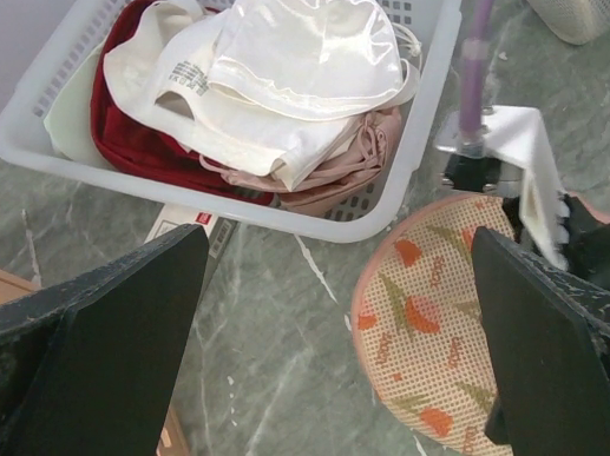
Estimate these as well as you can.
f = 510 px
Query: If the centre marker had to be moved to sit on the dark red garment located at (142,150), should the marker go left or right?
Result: Left.
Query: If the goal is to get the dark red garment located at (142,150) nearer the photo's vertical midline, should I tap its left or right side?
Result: Left.
